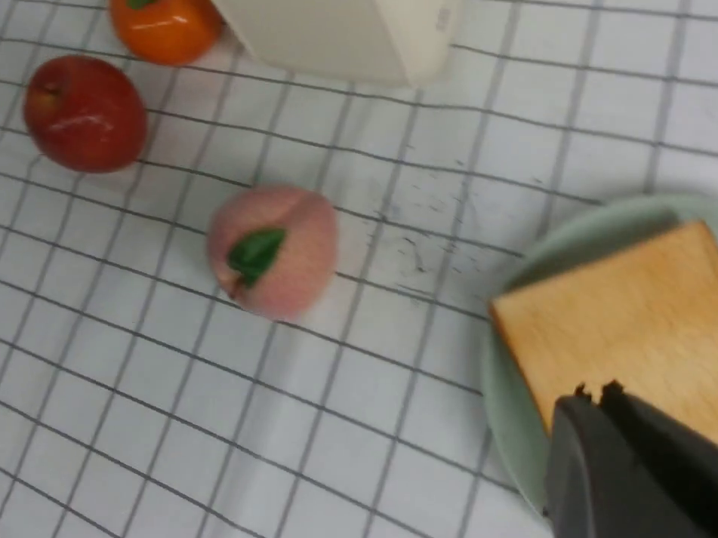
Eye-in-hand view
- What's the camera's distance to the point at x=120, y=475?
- 43.8cm
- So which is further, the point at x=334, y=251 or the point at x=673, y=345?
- the point at x=334, y=251
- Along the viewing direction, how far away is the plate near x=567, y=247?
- 37.9cm
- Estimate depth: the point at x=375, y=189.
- 44.2cm
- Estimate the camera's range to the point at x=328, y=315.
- 42.6cm
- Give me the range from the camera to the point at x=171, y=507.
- 42.1cm
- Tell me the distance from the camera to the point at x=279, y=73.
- 49.4cm
